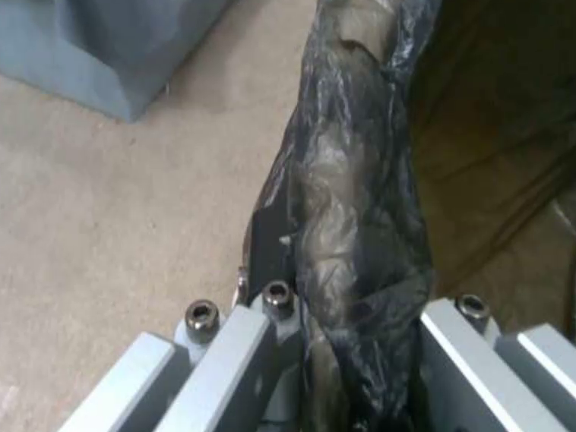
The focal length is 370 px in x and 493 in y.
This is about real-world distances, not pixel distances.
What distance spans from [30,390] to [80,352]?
0.186 ft

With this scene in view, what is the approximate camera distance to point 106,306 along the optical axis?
43.8 cm

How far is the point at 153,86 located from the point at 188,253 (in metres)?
0.26

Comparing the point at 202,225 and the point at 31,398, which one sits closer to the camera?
the point at 31,398

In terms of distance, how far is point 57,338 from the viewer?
0.42 metres

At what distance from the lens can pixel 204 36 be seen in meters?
0.72

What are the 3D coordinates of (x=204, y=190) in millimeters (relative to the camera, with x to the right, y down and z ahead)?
(-119, -28, 526)

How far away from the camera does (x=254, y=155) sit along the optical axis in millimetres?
556

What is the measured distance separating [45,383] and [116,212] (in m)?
0.19

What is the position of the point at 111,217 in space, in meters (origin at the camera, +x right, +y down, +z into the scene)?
(-0.248, 0.002, 0.506)

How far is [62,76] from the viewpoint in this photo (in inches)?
23.34

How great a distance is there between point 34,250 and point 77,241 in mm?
60

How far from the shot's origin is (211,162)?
553 millimetres

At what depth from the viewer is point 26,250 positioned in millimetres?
482

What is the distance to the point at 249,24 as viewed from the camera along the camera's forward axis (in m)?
0.73

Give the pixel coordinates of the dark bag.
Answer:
(351,234)

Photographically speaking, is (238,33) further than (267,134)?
Yes

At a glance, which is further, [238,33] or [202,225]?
[238,33]
